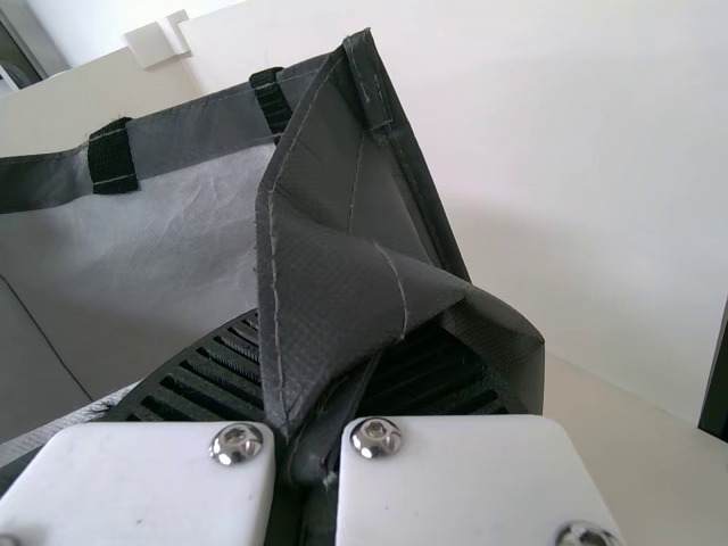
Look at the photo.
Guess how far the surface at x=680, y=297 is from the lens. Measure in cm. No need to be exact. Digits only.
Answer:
33
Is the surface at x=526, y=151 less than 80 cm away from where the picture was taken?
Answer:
Yes
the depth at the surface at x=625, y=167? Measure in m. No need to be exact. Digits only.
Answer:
0.30
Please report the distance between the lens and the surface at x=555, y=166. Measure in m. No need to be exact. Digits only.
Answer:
0.34
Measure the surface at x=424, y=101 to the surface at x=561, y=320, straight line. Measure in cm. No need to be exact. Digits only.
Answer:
25
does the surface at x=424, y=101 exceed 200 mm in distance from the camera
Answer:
Yes
